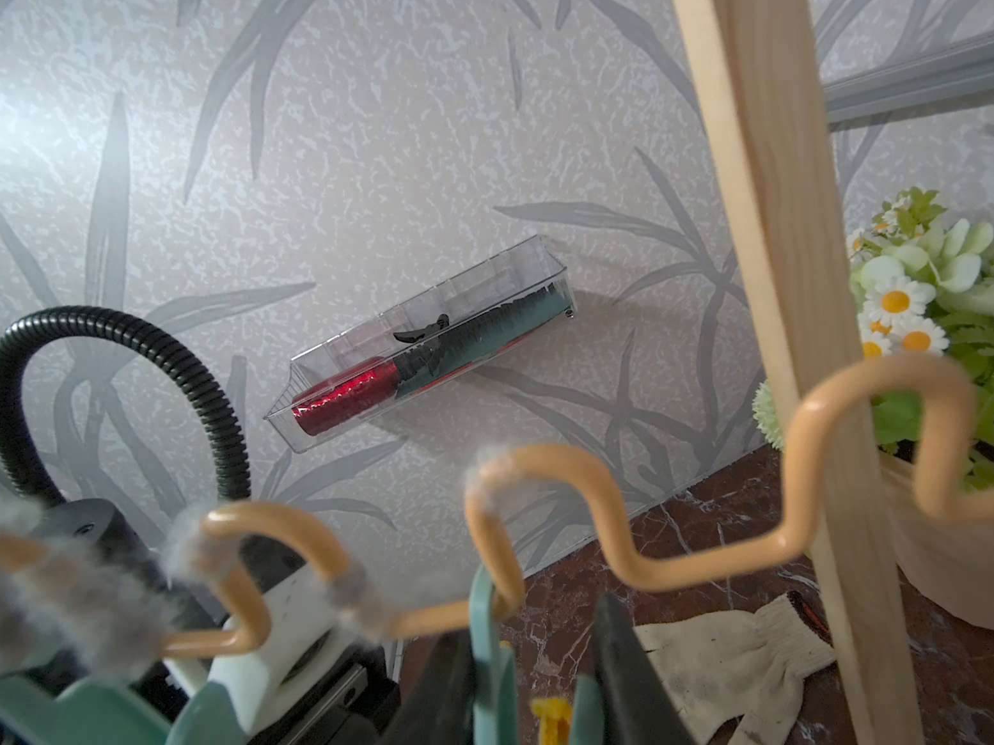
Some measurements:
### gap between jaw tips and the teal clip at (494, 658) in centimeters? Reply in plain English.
The teal clip at (494, 658) sits 1.9 cm from the gripper's fingertips.

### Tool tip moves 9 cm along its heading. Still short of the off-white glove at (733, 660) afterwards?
yes

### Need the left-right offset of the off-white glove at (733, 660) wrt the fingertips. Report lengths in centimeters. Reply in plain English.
The left/right displacement of the off-white glove at (733, 660) relative to the tool tip is 19.1 cm to the right.

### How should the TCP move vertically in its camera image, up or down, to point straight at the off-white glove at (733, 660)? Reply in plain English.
In image space, the end effector points at the off-white glove at (733, 660) after moving down.

